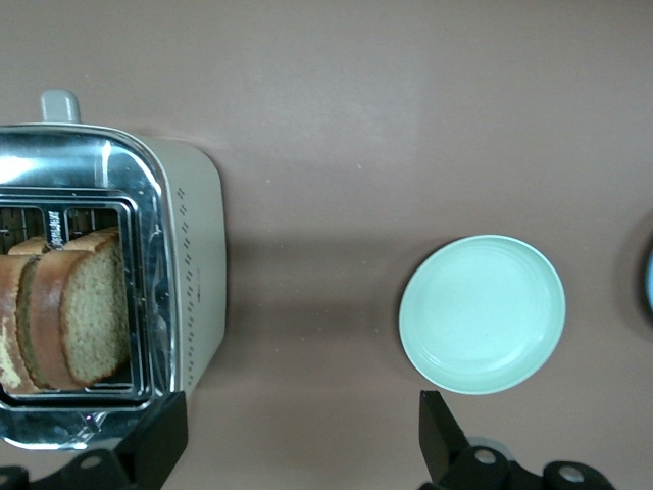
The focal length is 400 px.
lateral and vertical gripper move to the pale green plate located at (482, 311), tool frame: Right by 197 mm, then down by 42 mm
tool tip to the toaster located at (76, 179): 221 mm
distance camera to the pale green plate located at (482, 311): 484 mm
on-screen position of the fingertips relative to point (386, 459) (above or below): Above
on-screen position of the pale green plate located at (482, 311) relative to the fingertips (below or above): Above
